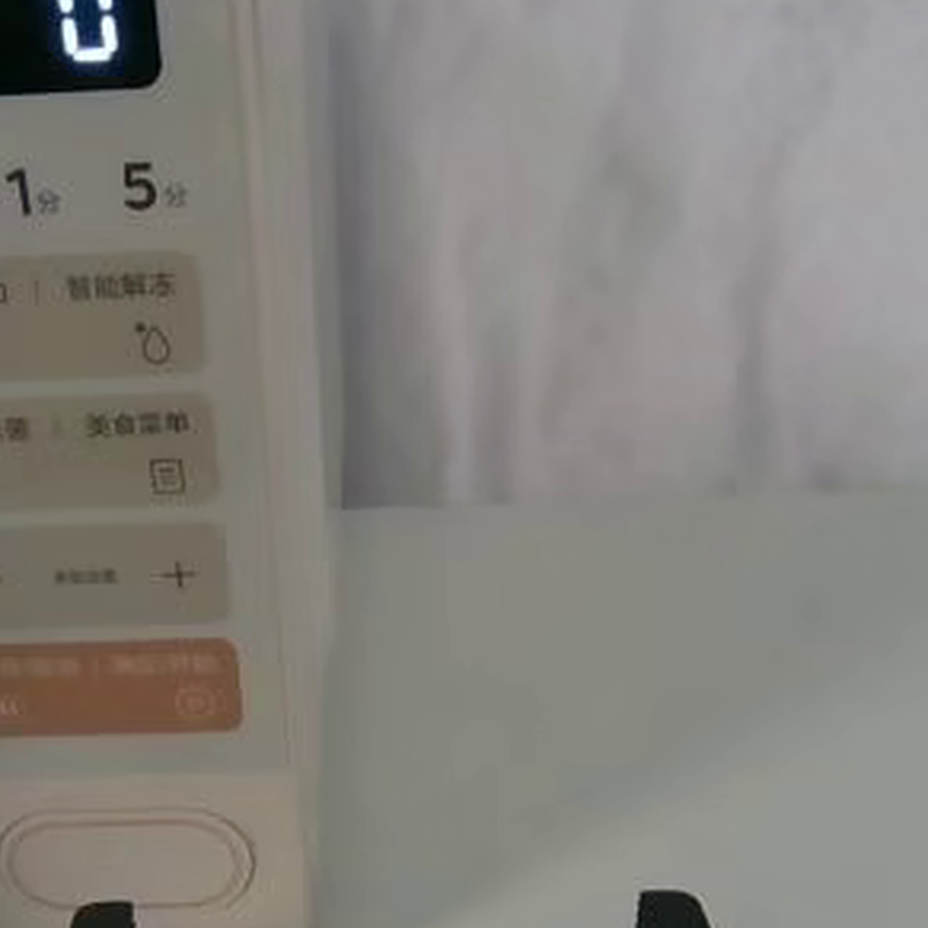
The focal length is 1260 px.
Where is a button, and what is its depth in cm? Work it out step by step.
Pixel: (132, 862)
Endpoints: (1, 859), (253, 859)
Span in the image = 253 − 1 = 252 px
True span ≈ 5.6 cm
Distance = focal length × true span ÷ span in the image = 1260 × 5.6 ÷ 252 = 28.0 cm
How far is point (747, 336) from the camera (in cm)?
57.8
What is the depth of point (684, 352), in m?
0.580
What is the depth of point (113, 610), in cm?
25.1
